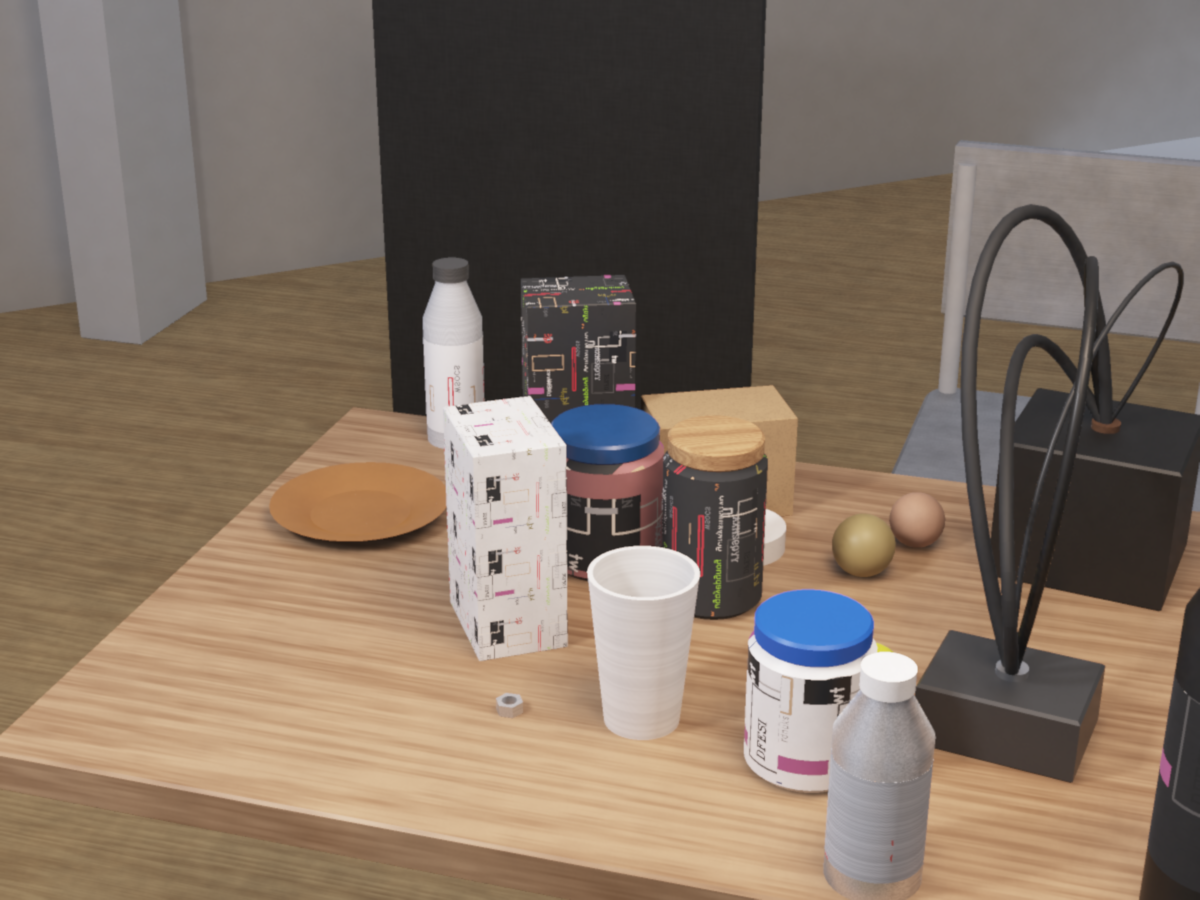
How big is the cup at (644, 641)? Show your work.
Real span ~ 12.3 cm
Edges: (644, 546), (644, 739)
Apparent span = 739 - 546 = 193 px
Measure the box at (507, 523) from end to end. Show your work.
Real span ~ 17.7 cm
Edges: (503, 400), (513, 655)
Apparent span = sqrt((513 - 503)**2 + (655 - 400)**2) = 255 px
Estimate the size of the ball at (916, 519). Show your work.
Real span ~ 4.2 cm
Edges: (897, 500), (936, 539)
Apparent span = sqrt((936 - 897)**2 + (539 - 500)**2) = 55 px
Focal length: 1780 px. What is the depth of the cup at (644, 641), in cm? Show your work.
Distance = focal length * real span / apparent span = 1780 * 12.3 / 193 = 113.4 cm
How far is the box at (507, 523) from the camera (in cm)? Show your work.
Distance = focal length * real span / apparent span = 1780 * 17.7 / 255 = 123.6 cm
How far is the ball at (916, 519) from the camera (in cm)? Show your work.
Distance = focal length * real span / apparent span = 1780 * 4.2 / 55 = 135.9 cm
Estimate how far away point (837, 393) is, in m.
3.930
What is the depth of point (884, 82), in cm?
530.4
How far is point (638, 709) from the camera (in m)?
1.127
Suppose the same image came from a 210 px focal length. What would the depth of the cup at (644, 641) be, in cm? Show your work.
Distance = focal length * real span / apparent span = 210 * 12.3 / 193 = 13.4 cm
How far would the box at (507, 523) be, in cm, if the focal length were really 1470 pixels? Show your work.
Distance = focal length * real span / apparent span = 1470 * 17.7 / 255 = 102.0 cm
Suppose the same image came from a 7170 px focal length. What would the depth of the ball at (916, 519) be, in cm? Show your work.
Distance = focal length * real span / apparent span = 7170 * 4.2 / 55 = 547.5 cm
